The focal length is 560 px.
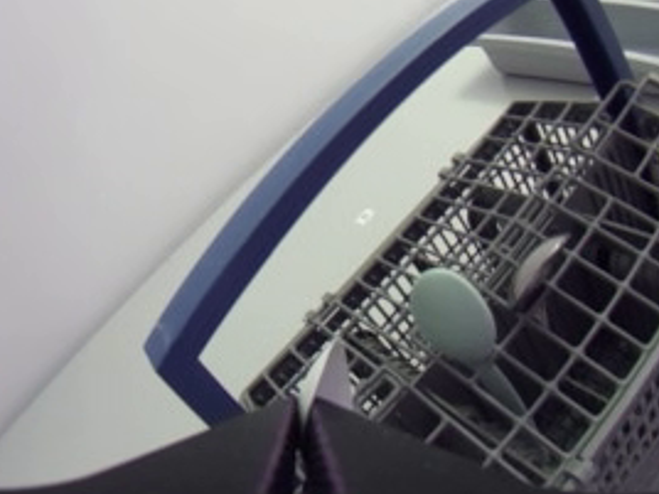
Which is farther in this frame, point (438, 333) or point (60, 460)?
point (60, 460)

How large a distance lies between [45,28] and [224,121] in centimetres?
26.5

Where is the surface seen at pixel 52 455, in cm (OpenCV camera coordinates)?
(-31.3, 23.7, 54.6)

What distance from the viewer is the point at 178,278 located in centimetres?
65.0

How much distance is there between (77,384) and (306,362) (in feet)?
1.65

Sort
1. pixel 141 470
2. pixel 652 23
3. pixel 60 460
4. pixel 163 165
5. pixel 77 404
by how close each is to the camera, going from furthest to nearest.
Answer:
pixel 163 165
pixel 77 404
pixel 60 460
pixel 652 23
pixel 141 470

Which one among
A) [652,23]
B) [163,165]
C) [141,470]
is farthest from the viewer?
[163,165]

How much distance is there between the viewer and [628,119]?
22.1 centimetres

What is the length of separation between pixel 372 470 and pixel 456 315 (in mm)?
139

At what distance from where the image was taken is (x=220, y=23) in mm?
671

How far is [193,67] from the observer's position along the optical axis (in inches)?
26.46

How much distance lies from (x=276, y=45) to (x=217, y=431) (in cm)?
70.8

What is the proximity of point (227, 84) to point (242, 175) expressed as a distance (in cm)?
12.6

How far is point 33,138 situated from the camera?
59.5 centimetres

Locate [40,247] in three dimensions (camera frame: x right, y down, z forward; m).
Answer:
(-0.362, -0.002, 0.635)

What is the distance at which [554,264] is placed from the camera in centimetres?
20.0

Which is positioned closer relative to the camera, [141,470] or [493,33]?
[141,470]

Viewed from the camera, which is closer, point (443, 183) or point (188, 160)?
point (443, 183)

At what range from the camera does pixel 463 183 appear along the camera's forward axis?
27.2cm

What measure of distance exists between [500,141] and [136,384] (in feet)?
1.45

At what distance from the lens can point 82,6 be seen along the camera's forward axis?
1.902 ft

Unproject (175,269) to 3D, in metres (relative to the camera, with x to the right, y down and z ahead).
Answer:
(-0.190, 0.027, 0.673)

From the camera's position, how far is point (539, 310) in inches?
7.92
